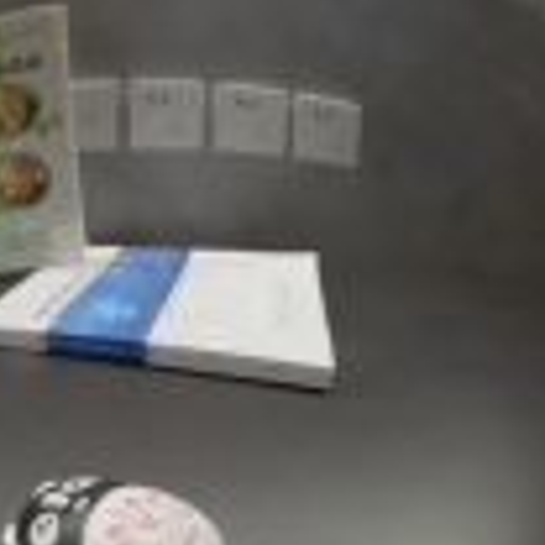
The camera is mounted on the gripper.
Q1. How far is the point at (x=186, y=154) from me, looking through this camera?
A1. Maybe 556 millimetres.

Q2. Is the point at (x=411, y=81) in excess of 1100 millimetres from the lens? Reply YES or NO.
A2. NO

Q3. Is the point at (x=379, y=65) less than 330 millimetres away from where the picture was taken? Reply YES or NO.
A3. NO

